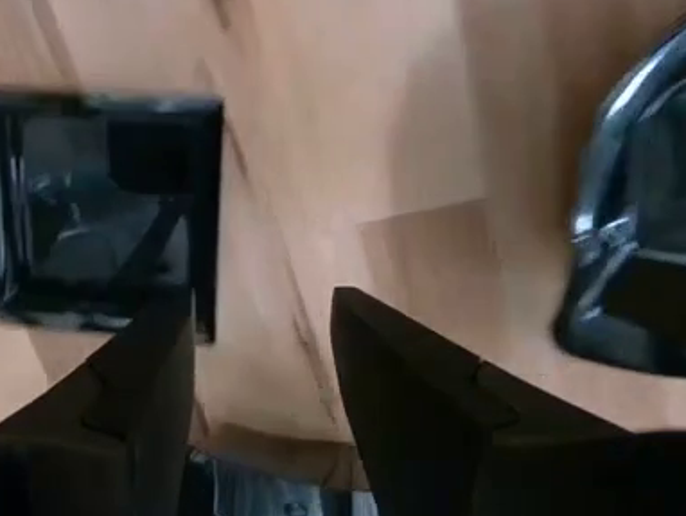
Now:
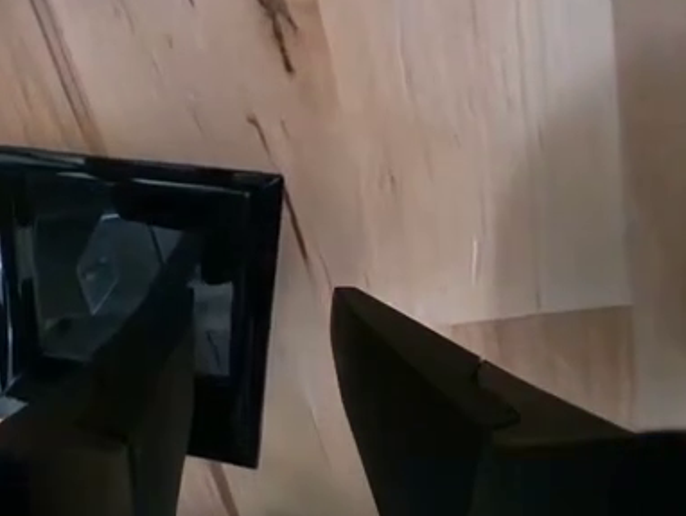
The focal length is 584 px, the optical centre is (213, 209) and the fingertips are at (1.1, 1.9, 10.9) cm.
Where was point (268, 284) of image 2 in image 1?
[216, 198]
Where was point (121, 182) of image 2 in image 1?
[97, 118]
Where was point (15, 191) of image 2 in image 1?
[13, 123]
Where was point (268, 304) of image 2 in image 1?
[216, 214]
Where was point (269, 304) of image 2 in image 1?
[217, 214]
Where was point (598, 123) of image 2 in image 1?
[449, 66]
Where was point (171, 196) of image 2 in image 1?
[137, 126]
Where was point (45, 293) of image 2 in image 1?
[35, 218]
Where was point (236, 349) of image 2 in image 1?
[191, 259]
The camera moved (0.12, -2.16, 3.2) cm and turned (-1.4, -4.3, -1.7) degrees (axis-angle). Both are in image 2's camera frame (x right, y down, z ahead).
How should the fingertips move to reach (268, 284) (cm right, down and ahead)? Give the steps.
Same point in image 1: (216, 198)
Lens distortion: small
With the camera's turn undone = (216, 198) rotated by (1.4, 4.3, 1.7) degrees = (260, 184)
Shift in y = 184 − 284 = -100 px
Pixels from centre = 184 − 209 = -25 px
Depth = (focal length × move down − pixels from centre × move ahead) / shift = (584 × (-2.16) − (-25) × 3.2) / (-100) = (-1261.44 − (-80)) / (-100) = -1181.44 / (-100) = 11.8 cm
Right of the camera = (x − centre x) × depth / focal length = (268 − 213) × 11.8 / 584 = 1.1 cm
Down from the camera = (y − centre y) × depth / focal length = (284 − 209) × 11.8 / 584 = 1.5 cm
Offset = (right, down, depth) − fingertips = (1.1, 1.5, 11.8) − (1.1, 1.9, 10.9) = (0.0, -0.4, 0.9) cm
Between the fingers? maybe
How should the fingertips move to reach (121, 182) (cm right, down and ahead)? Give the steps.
Same point in image 1: (97, 118)
Lens distortion: small
With the camera's turn undone = (97, 118) rotated by (1.4, 4.3, 1.7) degrees = (145, 102)
Shift in y = 102 − 182 = -80 px
Pixels from centre = 102 − 209 = -107 px
Depth = (focal length × move down − pixels from centre × move ahead) / shift = (584 × (-2.16) − (-107) × 3.2) / (-80) = (-1261.44 − (-342.4)) / (-80) = -919.04 / (-80) = 11.5 cm
Right of the camera = (x − centre x) × depth / focal length = (121 − 213) × 11.5 / 584 = -1.8 cm
Down from the camera = (y − centre y) × depth / focal length = (182 − 209) × 11.5 / 584 = -0.5 cm
Offset = (right, down, depth) − fingertips = (-1.8, -0.5, 11.5) − (1.1, 1.9, 10.9) = (-2.9, -2.4, 0.6) cm
Between the fingers? no
